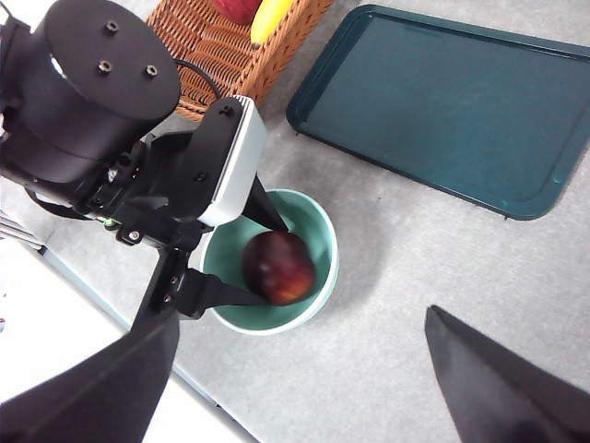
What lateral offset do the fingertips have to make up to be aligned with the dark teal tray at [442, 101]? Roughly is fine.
That's 13cm to the right.

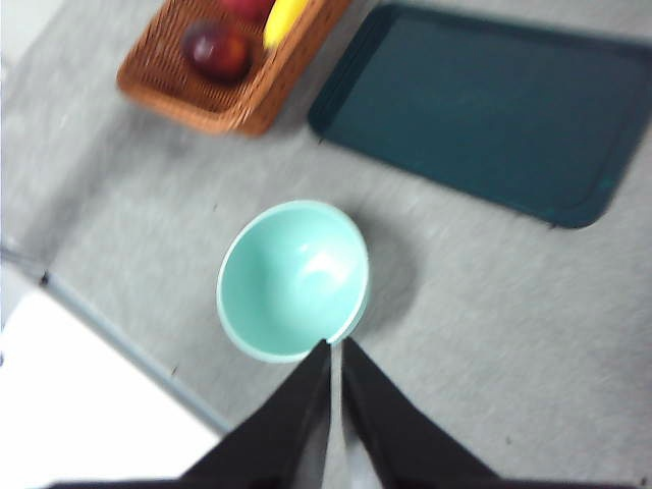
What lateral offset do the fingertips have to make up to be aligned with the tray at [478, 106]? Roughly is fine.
That's 12cm to the right.

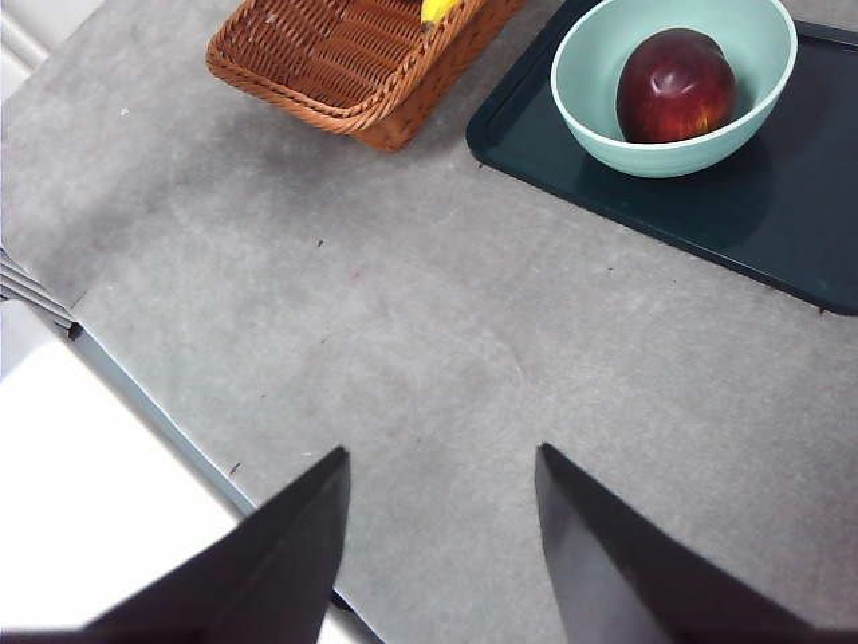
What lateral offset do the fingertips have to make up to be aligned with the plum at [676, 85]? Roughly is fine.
That's 12cm to the right.

